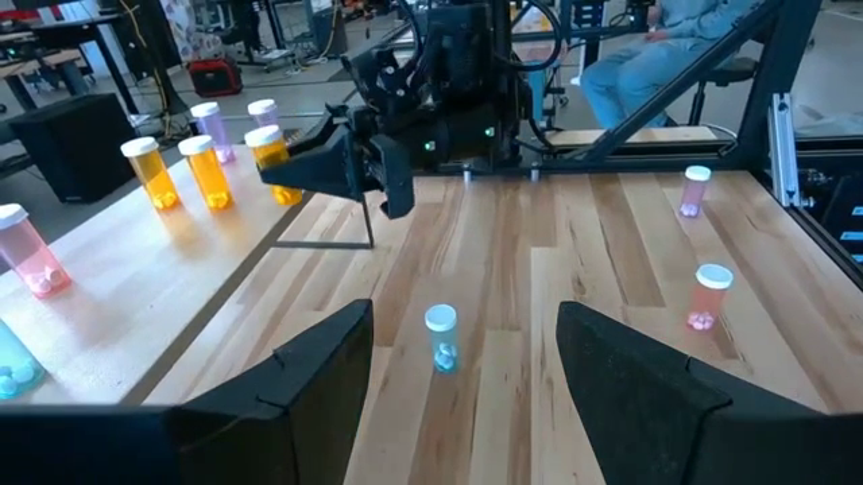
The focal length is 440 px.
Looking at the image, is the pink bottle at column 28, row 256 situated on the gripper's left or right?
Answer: left
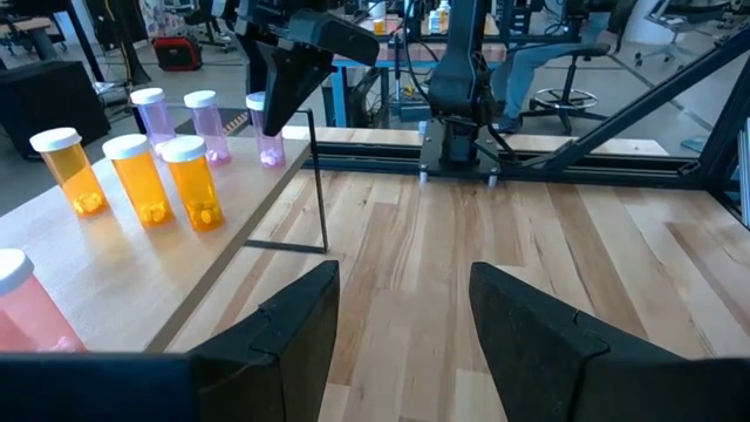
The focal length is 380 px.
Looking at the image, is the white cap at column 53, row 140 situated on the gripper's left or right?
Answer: left
